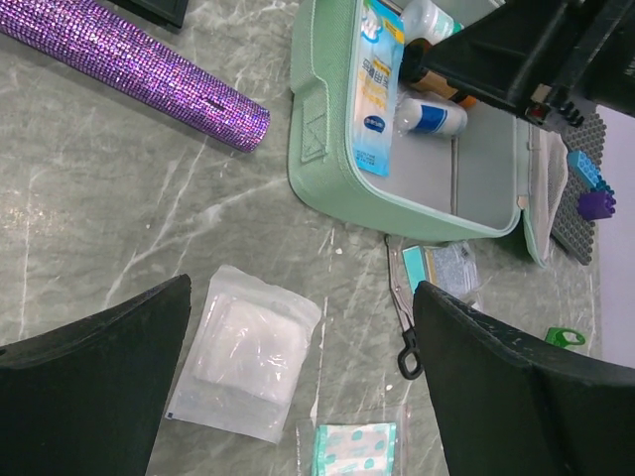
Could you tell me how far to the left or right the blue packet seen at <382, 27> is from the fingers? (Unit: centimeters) right by 6.7 centimeters
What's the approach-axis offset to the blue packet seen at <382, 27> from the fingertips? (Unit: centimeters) about 32.5 centimeters
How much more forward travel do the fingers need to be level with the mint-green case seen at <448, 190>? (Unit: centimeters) about 24.7 centimeters
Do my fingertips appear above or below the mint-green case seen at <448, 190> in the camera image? below
